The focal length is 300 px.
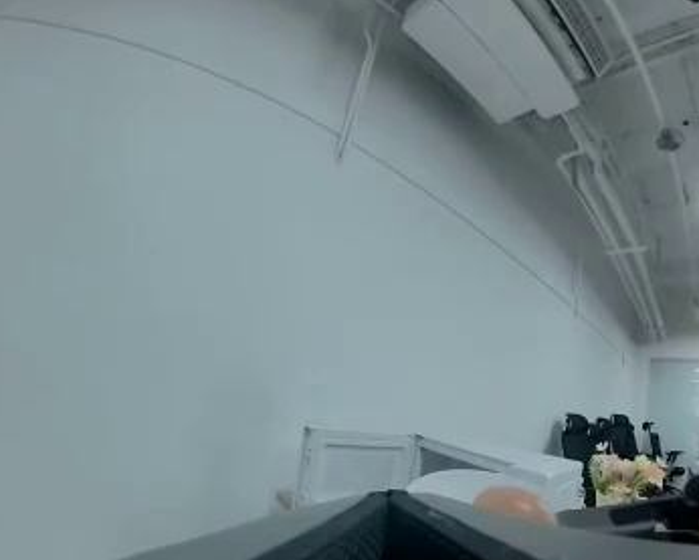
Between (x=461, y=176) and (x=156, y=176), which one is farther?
(x=461, y=176)

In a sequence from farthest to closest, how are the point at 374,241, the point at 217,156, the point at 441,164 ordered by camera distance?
the point at 441,164 → the point at 374,241 → the point at 217,156

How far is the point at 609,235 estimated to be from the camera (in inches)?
87.77

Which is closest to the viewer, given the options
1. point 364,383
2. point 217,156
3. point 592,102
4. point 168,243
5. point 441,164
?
point 168,243

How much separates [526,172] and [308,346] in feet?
7.737

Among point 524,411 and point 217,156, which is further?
point 524,411

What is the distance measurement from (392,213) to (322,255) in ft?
1.441

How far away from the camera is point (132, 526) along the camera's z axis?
0.636m

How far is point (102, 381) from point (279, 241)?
2.352ft

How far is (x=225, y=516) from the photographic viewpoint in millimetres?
783

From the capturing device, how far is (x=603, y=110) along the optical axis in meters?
2.067

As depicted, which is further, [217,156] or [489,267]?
[489,267]

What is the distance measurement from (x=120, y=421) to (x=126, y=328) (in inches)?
10.59

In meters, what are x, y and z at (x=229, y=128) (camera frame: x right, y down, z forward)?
(-0.437, -0.561, 1.076)

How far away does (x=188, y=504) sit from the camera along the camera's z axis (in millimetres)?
742

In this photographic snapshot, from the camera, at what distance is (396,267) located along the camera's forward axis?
1368mm

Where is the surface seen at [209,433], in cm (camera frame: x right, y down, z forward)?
(-45.3, 46.0, 83.7)

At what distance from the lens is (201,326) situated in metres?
0.905

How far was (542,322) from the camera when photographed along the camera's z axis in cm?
209.1

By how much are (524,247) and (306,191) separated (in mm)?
1704

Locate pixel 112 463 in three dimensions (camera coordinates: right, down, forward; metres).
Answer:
(-0.710, 0.488, 0.669)

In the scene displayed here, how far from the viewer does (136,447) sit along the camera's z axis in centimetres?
71.9

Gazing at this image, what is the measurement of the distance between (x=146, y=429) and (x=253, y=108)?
1175 millimetres
